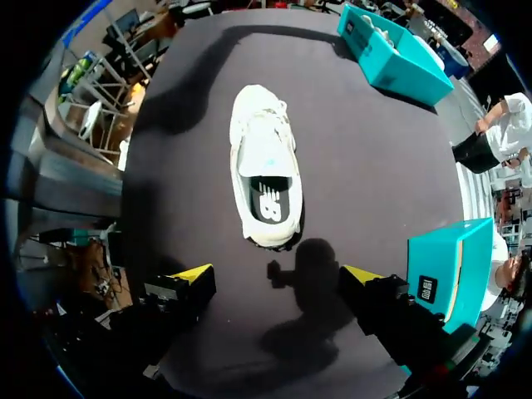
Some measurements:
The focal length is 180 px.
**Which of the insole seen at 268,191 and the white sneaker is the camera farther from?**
insole

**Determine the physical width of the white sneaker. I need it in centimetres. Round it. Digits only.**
8

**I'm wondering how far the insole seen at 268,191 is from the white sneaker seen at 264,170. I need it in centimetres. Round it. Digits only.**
6

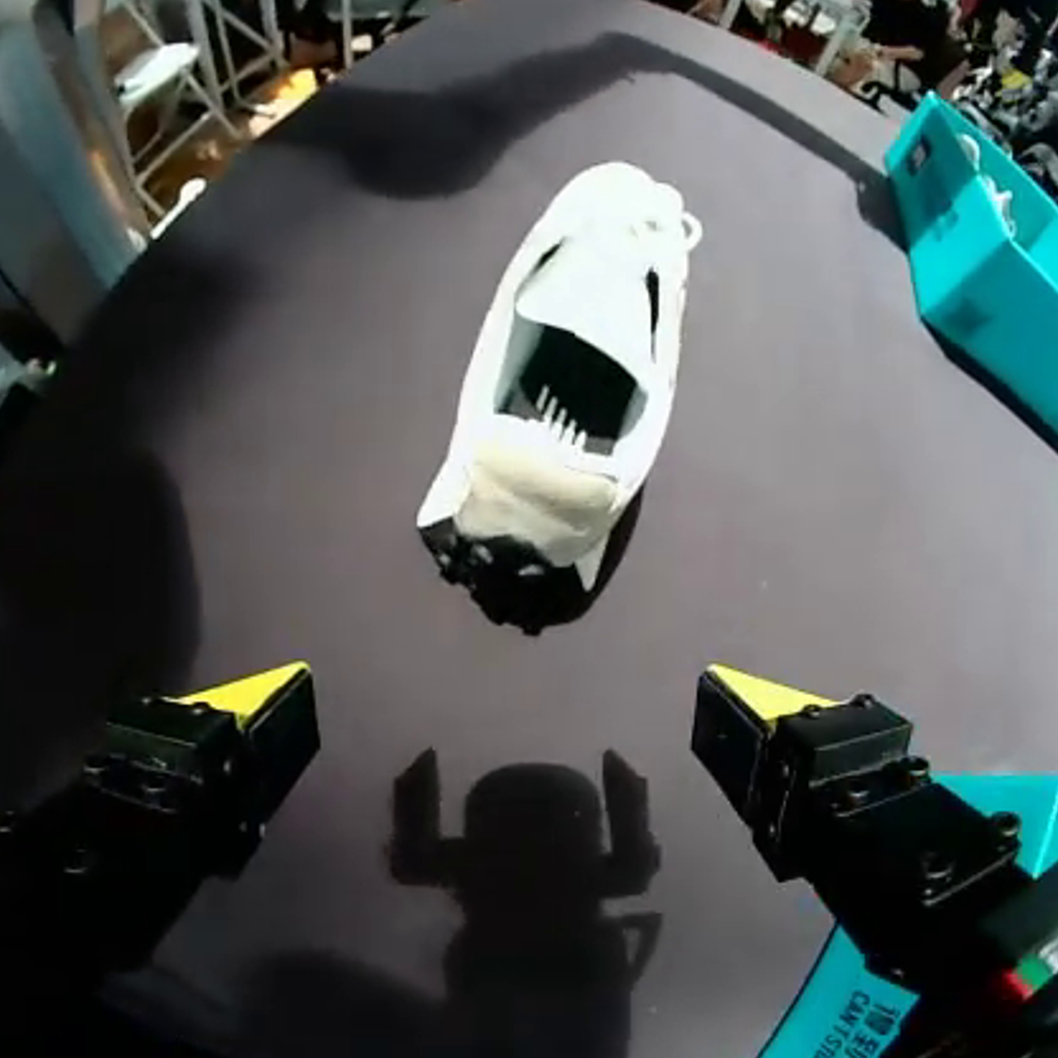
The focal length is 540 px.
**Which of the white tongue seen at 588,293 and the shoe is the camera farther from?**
shoe

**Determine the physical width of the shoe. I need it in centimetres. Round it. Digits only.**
9

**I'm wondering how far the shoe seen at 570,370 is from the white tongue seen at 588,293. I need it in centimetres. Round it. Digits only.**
5

